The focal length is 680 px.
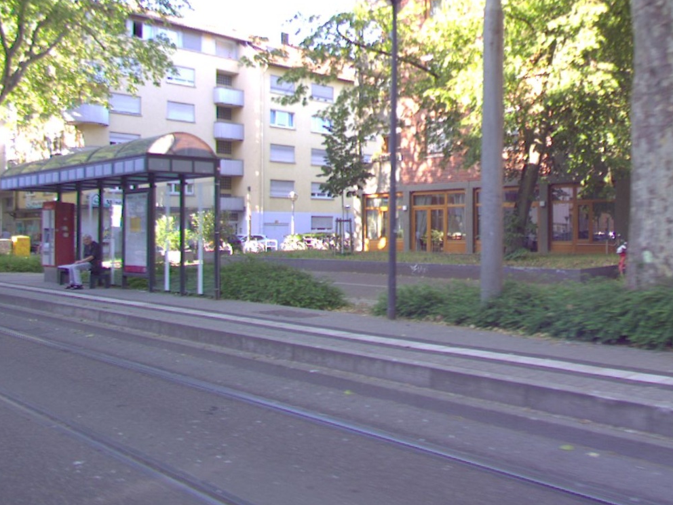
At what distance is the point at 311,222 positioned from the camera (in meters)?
57.3

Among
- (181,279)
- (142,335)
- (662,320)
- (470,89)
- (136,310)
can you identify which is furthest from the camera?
(470,89)

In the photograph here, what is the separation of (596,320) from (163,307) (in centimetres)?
768

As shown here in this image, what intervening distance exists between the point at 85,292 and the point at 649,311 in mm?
12678

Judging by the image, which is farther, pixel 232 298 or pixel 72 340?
pixel 232 298

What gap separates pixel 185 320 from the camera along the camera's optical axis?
9859mm

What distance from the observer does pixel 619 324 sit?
21.8 ft

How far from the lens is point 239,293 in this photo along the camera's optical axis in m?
13.2

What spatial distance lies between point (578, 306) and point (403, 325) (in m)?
2.55

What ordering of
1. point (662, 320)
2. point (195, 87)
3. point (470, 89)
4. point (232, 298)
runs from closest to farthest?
point (662, 320)
point (232, 298)
point (470, 89)
point (195, 87)

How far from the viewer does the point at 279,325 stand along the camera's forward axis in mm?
9133

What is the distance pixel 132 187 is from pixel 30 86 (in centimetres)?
2179

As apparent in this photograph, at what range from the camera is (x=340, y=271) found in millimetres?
22520

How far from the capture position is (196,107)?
53442 millimetres

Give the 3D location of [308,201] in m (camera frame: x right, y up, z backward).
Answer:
(-2.20, 4.11, -56.89)

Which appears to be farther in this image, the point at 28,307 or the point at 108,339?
the point at 28,307

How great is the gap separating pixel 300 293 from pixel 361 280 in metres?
7.91

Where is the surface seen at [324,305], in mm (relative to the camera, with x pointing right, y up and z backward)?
(-185, -951, -12766)

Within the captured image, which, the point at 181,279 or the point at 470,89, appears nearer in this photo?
the point at 181,279

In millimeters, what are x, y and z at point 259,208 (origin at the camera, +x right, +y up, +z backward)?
(-5778, 3404, -53973)

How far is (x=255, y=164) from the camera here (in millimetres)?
54135

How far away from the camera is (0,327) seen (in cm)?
1262

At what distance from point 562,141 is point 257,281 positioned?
1335 cm
